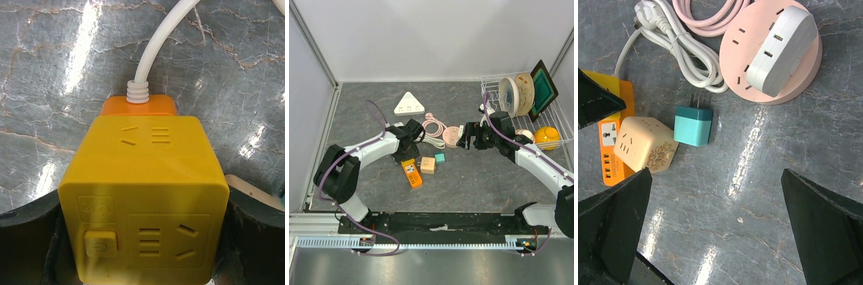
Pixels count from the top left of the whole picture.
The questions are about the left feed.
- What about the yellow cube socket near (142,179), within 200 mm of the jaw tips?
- Yes
